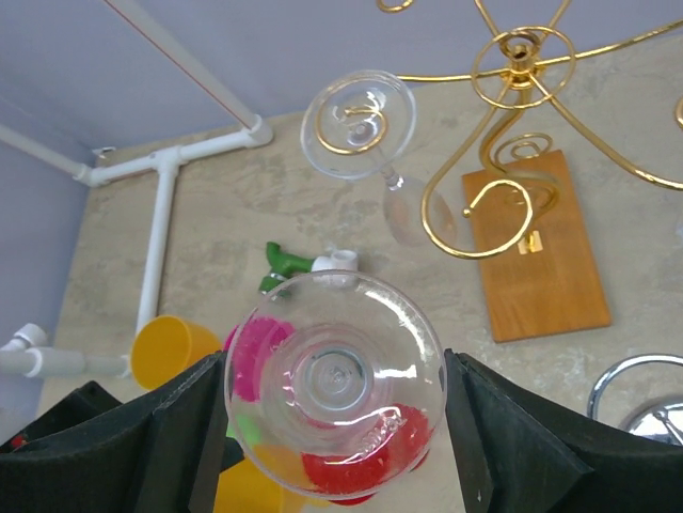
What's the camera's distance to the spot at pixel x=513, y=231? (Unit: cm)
Around 53.9 cm
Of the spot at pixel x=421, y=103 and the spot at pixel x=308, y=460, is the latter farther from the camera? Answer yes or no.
No
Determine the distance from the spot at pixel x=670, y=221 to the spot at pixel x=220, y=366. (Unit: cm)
Around 54.2 cm
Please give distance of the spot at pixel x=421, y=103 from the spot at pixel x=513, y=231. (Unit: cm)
Around 24.7 cm
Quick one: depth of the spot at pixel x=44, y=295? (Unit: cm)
Around 83.8 cm
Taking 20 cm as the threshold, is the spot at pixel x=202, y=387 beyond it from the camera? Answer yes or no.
No
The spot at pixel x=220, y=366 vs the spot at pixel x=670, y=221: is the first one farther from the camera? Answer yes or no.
No
